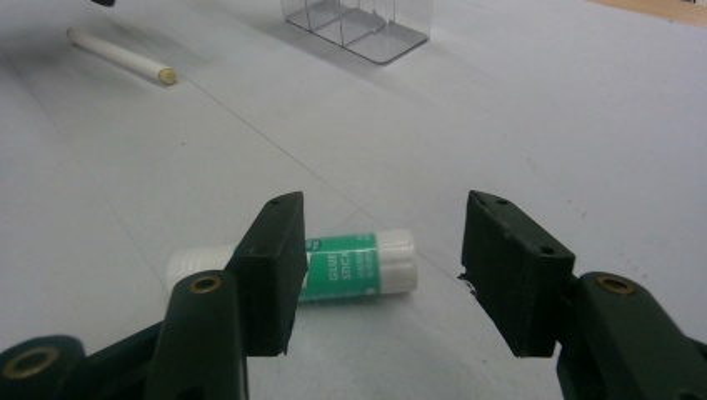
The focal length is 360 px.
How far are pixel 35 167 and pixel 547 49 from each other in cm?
35.7

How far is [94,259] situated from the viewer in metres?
0.175

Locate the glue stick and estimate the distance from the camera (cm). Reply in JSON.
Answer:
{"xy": [350, 264], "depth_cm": 13.7}

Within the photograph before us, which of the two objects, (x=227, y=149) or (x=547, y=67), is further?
(x=547, y=67)

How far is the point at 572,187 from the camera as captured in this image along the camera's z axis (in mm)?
184

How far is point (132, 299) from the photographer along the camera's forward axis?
0.160 meters

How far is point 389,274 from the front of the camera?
0.137m

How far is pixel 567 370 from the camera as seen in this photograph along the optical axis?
6.7cm

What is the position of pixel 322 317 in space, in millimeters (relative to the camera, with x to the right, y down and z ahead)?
(-12, 49, 149)

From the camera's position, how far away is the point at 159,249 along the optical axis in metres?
0.176

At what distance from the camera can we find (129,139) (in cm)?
23.3

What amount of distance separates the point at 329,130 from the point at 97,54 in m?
0.240

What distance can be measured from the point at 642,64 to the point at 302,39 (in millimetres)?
252

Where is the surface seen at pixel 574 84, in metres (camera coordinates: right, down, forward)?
(0.147, -0.077, 0.239)

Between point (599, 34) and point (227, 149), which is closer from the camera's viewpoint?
point (227, 149)

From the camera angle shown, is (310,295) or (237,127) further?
(237,127)

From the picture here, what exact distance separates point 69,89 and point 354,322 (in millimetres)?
289

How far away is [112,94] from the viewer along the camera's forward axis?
269 mm
